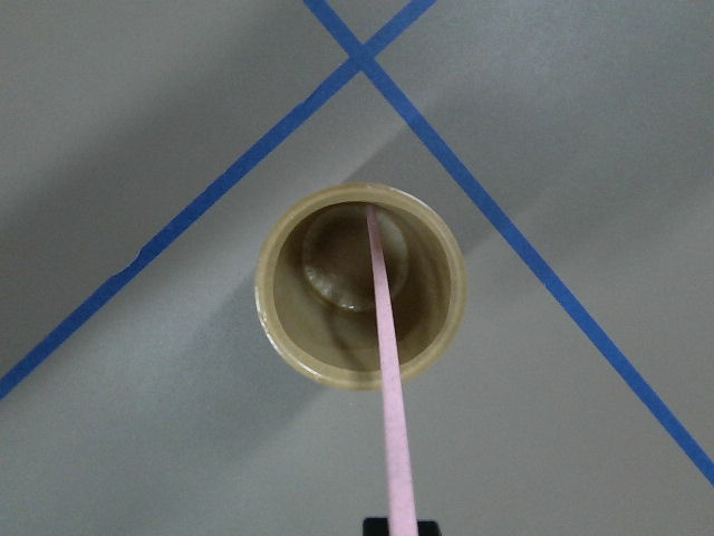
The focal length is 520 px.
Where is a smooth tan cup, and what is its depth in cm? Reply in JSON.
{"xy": [314, 274], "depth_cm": 28.7}
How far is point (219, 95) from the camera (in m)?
0.31
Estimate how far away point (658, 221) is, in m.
0.32
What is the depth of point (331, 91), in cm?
31.0
